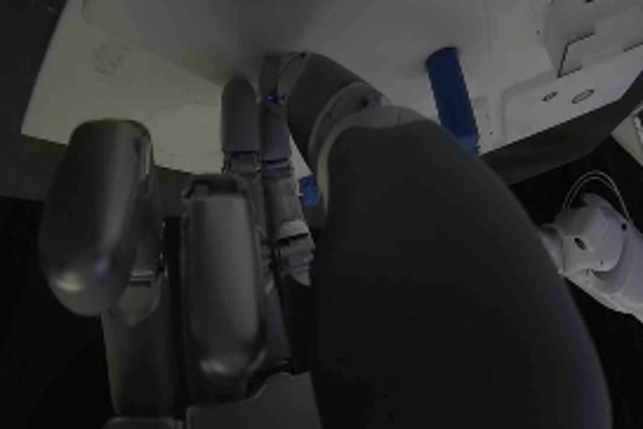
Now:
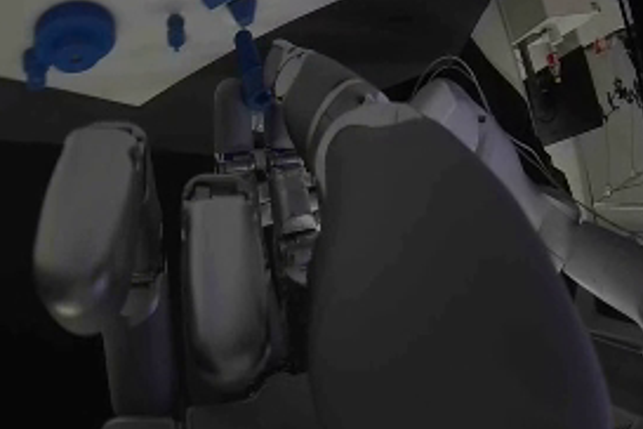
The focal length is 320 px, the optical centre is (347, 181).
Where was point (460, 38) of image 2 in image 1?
[601, 138]
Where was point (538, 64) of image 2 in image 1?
out of view
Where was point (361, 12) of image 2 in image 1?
[536, 142]
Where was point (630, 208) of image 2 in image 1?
out of view
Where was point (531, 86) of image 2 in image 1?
out of view
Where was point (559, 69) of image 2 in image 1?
out of view
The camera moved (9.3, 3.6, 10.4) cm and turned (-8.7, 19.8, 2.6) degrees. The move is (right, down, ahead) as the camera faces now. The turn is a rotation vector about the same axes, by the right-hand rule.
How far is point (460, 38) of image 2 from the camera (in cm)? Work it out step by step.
Match in image 1: (601, 138)
Lens distortion: too large to triangulate
Depth by eye ≈ 53.4 cm
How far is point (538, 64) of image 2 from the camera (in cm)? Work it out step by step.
Match in image 1: out of view, so can't triangulate
Depth by eye ≈ 155.2 cm
